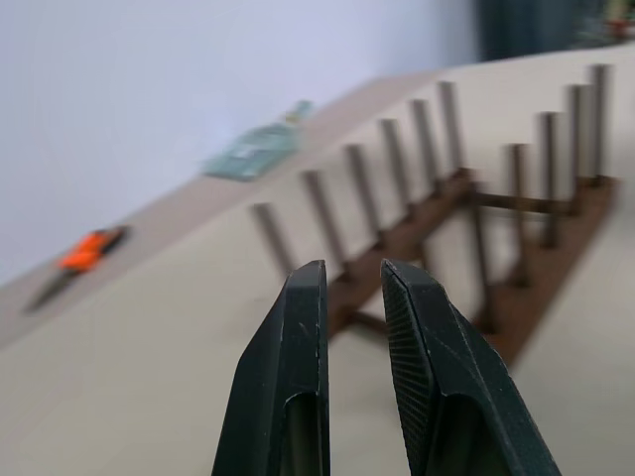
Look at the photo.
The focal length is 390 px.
I want to know how far the surface at (308, 392) is from the camera. Reply in plain English.
That's 0.059m.
Give me the depth of the surface at (87, 265). Reply in plain English.
I'd say 0.486m.
distance from camera to the surface at (447, 191)? Reply in plain English.
0.324m, roughly.
Of the surface at (245, 143) and the surface at (598, 175), which sits deeper in the scene? Reply in plain English.
The surface at (245, 143) is the more distant one.
Depth check: is the surface at (163, 190) in front of the surface at (520, 324) from the camera's point of view? (Y/N)
N.
